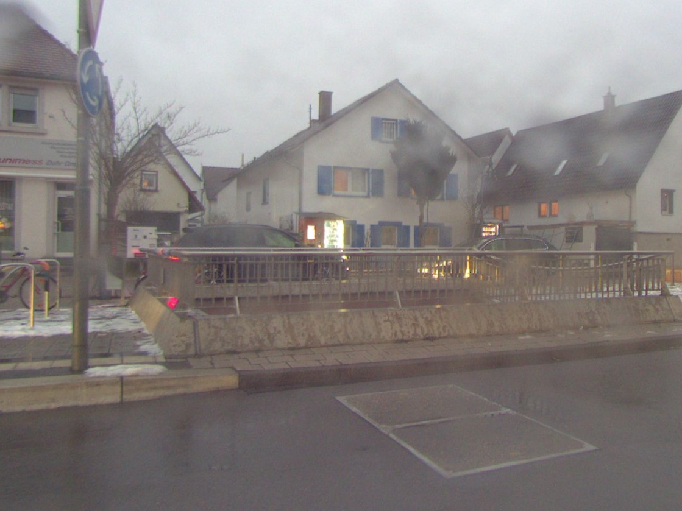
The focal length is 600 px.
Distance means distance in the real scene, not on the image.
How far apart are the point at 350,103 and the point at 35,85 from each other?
37.8ft

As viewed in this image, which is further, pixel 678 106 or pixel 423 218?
pixel 678 106

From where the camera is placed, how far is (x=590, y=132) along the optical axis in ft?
117

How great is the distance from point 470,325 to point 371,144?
61.8 ft

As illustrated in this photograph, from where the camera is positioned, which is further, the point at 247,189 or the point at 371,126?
the point at 247,189

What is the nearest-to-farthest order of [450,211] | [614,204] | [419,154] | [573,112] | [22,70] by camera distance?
1. [22,70]
2. [419,154]
3. [450,211]
4. [614,204]
5. [573,112]

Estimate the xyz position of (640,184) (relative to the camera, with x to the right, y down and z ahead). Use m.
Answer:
(15.74, -3.57, 30.57)

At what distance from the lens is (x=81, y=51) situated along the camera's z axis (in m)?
5.47

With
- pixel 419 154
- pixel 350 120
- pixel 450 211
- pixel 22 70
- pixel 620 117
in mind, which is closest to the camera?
pixel 22 70

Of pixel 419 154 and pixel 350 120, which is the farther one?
pixel 350 120

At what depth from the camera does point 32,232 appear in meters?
20.2

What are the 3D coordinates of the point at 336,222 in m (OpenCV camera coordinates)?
(-0.16, -1.29, 23.89)

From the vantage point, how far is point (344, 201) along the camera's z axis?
25207mm

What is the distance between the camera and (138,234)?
2035 cm

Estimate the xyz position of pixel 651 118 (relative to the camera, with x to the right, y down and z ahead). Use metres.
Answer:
(17.23, -7.31, 32.15)

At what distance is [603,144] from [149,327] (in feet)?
107

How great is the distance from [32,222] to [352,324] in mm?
16753

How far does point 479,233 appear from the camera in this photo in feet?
84.0

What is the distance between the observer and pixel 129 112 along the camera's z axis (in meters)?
13.4

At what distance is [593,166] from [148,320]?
31.2 m

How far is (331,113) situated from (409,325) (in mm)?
18770

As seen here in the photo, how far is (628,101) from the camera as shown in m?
35.0

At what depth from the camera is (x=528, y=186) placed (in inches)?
1482
